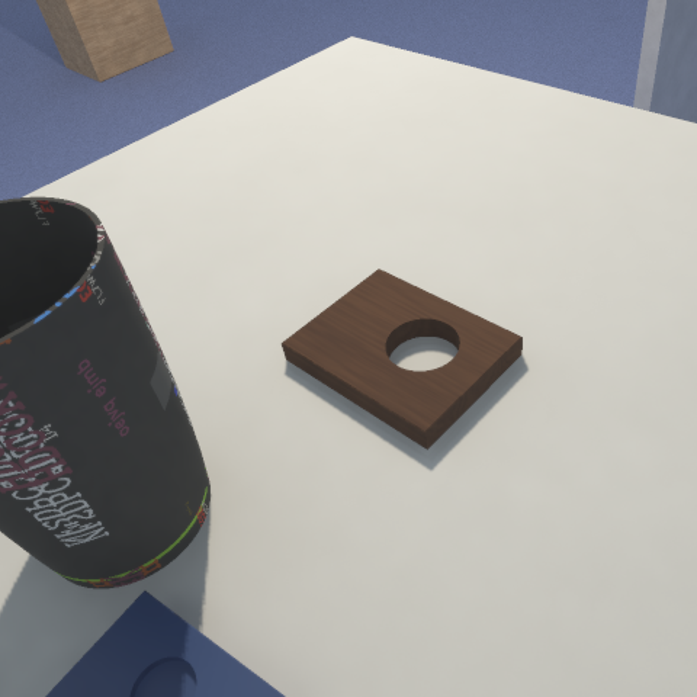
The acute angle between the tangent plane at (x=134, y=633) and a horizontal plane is 0 degrees.
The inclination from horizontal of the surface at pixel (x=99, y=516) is 86 degrees.
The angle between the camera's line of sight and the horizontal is 43 degrees.
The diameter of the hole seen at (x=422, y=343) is 35 millimetres.
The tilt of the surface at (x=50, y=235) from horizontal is 90 degrees.
